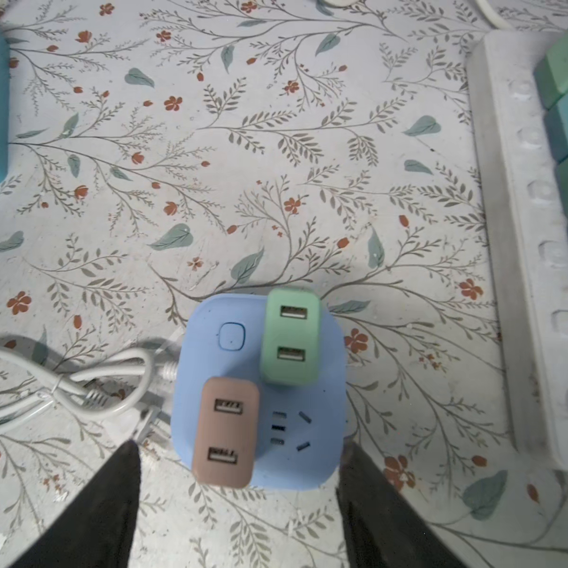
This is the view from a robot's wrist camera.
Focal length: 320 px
Input: Measure how far the green plug at (290, 340) and the brownish-pink plug at (229, 433) are from each other. (Unit: centimeters) Round it.
Output: 5 cm
Input: Measured side to side, is the green plug at (290, 340) larger than 1 cm? (yes/no)
Output: Yes
Input: The brownish-pink plug at (229, 433) and the pale blue square socket block: which one is nearer to the camera?
Output: The brownish-pink plug
